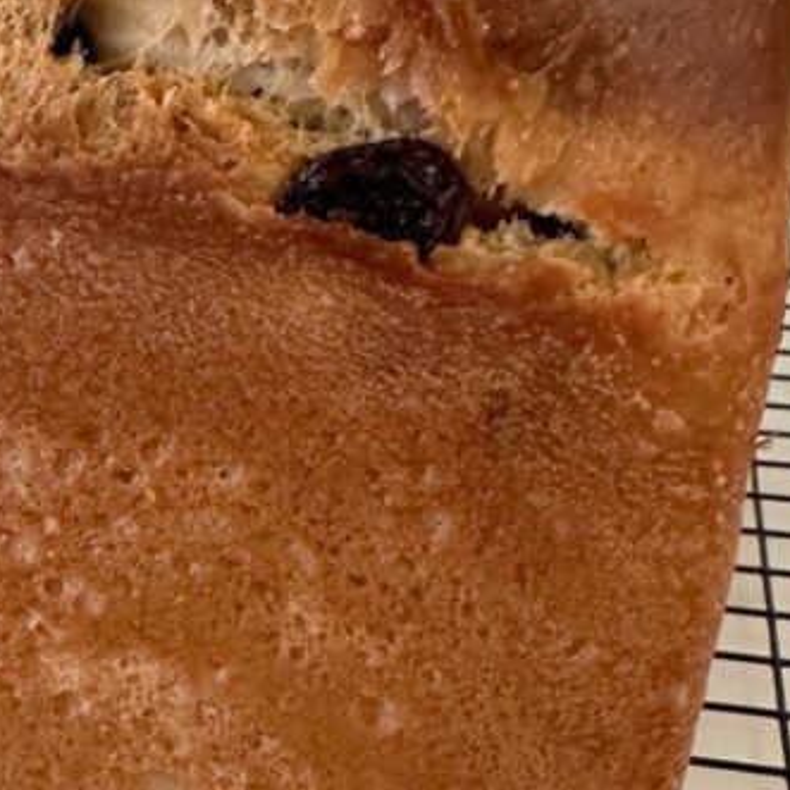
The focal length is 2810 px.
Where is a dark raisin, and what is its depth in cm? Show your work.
Location: (385, 192)
Endpoints: (287, 184), (473, 201)
Apparent span = √((473 − 287)² + (201 − 184)²) = 187 px
Real span ≈ 1.8 cm
Distance from the camera = focal length × real span / apparent span = 2810 × 1.8 / 187 = 27.0 cm
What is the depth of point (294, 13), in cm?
26.7
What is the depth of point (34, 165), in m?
0.275
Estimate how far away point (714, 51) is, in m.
0.265
